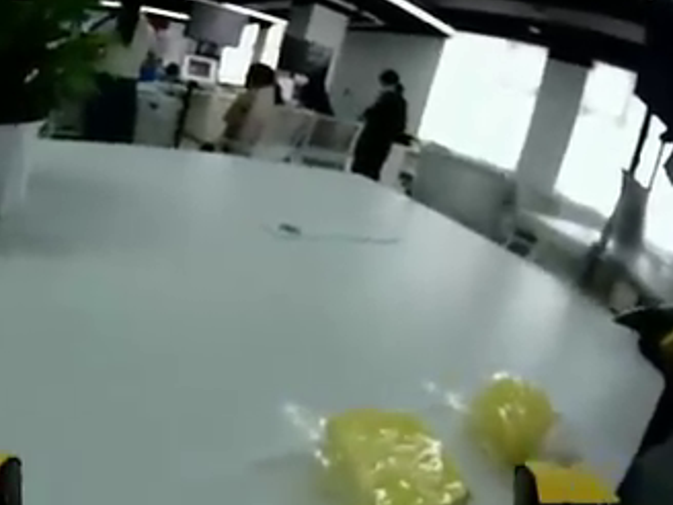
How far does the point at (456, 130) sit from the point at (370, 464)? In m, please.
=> roughly 5.75 meters
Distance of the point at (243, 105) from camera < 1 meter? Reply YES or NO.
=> NO
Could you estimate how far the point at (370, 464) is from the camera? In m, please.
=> roughly 0.23 meters
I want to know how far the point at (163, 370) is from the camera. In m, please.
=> roughly 0.30 meters
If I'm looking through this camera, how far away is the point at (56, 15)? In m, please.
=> roughly 0.37 meters
